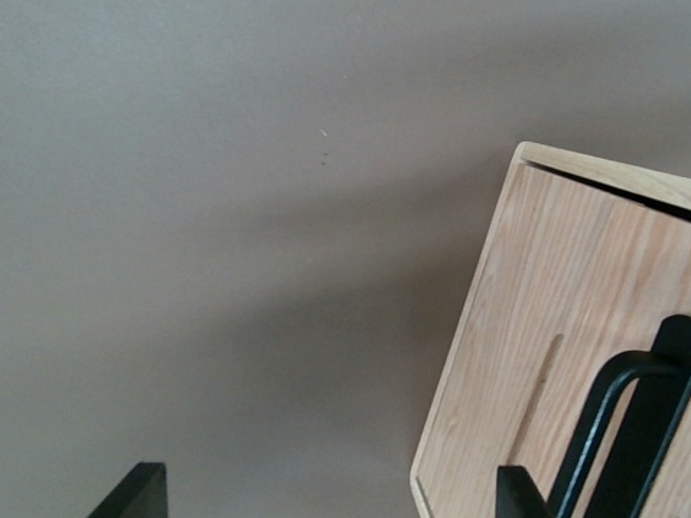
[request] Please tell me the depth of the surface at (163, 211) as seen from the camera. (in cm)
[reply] Somewhere near 43.4 cm.
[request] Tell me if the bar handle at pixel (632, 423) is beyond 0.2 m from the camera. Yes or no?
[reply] Yes
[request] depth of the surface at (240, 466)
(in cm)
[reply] Looks like 51.3 cm.
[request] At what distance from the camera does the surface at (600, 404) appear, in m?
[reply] I'd say 0.242 m.
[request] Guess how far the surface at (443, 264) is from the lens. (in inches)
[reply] 19.0 in or so.
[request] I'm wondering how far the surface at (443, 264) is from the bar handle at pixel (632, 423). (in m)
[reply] Estimated: 0.243 m.
